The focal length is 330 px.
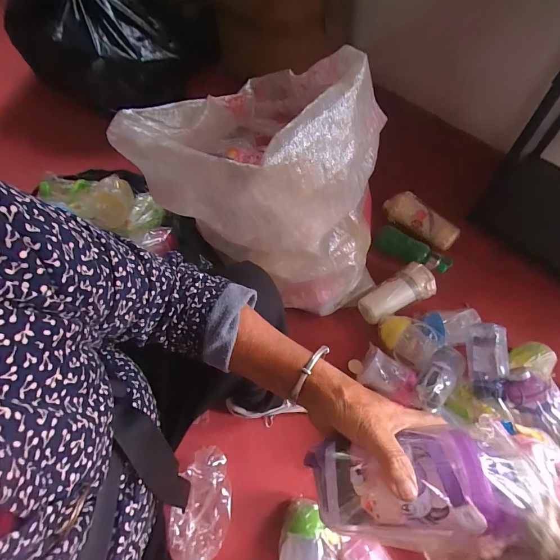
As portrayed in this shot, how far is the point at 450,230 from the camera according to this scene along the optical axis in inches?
35.53

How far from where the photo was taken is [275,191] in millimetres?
388

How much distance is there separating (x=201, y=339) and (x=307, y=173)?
0.743ft

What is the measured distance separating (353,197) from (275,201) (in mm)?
142

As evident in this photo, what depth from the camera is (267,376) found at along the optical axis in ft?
1.027

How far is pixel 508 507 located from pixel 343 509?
0.112 metres

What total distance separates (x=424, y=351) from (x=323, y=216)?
45.5cm

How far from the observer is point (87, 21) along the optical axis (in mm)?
1089

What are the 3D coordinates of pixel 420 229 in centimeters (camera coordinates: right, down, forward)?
(41.0, -14.7, 95.9)

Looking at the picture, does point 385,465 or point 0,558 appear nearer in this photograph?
point 0,558

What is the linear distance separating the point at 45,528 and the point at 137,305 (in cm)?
16.0

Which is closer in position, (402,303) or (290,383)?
(290,383)

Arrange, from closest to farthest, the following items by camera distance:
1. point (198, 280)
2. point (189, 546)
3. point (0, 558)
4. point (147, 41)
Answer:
point (0, 558) < point (198, 280) < point (189, 546) < point (147, 41)

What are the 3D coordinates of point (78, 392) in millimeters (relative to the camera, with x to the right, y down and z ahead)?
(-133, 75, 219)

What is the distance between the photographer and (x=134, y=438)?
26.7 centimetres

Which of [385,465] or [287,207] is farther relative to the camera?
[287,207]

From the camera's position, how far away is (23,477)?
160 mm

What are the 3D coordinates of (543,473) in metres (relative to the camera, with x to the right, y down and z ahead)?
(0.207, 0.151, 0.258)

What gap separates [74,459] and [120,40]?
1402mm

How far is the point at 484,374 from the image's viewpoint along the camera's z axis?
69.3 centimetres

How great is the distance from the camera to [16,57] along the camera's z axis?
119.4cm

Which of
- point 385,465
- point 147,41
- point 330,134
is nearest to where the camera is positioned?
point 385,465

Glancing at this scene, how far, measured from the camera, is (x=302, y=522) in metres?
0.585
